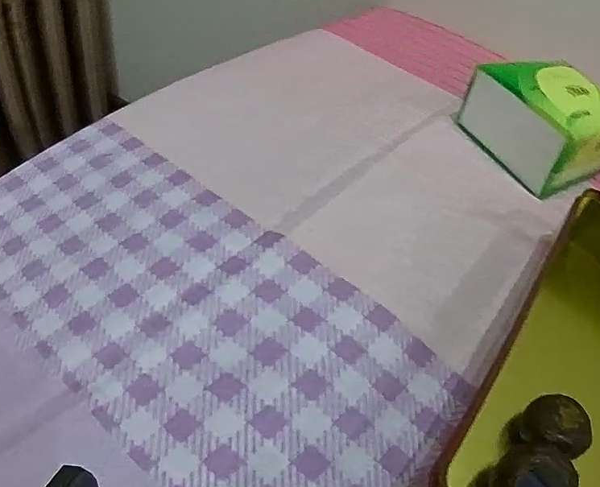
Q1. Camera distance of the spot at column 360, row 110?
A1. 15.1 inches

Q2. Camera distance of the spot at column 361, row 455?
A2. 7.9 inches

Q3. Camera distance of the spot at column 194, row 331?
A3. 9.2 inches

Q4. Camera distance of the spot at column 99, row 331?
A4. 8.9 inches

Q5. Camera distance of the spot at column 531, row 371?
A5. 9.4 inches

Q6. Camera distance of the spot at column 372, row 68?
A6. 17.3 inches

